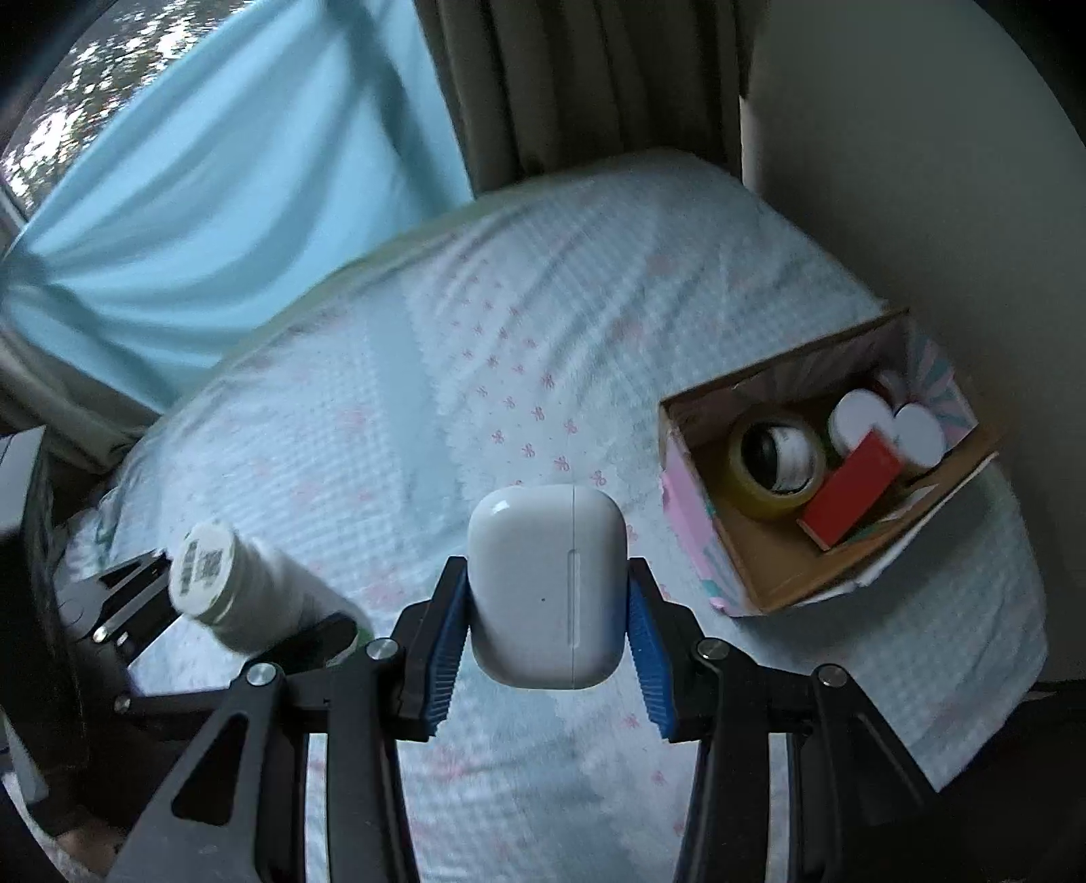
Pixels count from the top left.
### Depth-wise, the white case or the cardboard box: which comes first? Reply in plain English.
Depth-wise, of the white case and the cardboard box, the nearer is the white case.

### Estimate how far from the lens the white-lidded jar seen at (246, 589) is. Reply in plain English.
The white-lidded jar seen at (246, 589) sits 105 mm from the camera.

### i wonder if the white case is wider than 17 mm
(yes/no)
Yes

